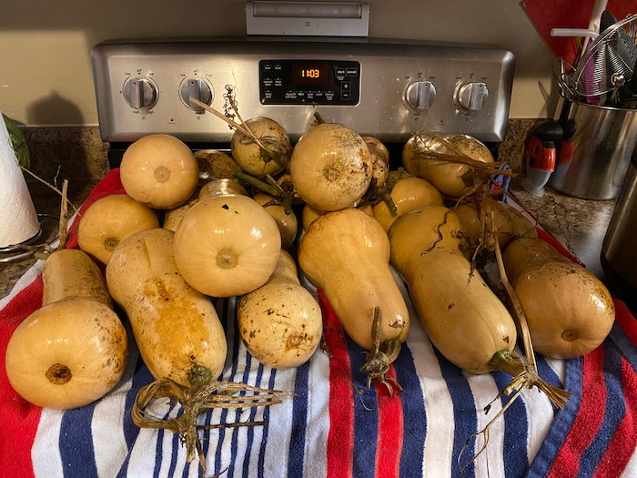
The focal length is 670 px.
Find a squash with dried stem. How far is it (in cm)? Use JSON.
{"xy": [458, 300], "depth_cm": 80.1}
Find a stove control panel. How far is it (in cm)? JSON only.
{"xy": [302, 87], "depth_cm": 117.8}
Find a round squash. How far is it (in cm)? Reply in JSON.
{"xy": [68, 338], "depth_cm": 69.8}
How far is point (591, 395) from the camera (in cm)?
75.2
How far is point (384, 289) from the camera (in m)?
0.845
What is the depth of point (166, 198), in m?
0.920
